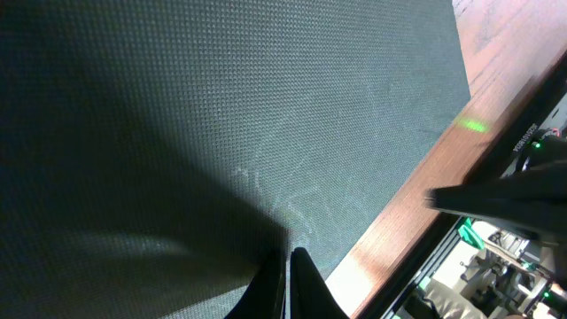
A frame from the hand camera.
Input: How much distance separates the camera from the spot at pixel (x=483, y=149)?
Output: I'd estimate 35.9 centimetres.
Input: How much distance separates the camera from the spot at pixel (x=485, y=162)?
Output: I'd estimate 37.3 centimetres.
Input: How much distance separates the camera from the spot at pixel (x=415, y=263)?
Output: I'd estimate 35.8 centimetres.
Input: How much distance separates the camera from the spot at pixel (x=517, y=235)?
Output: I'd estimate 16.6 centimetres.
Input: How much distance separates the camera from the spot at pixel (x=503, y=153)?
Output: I'd estimate 36.7 centimetres.
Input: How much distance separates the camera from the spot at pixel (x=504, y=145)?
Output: I'd estimate 37.1 centimetres.
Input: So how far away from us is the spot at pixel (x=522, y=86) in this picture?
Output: 34.8 centimetres or so.
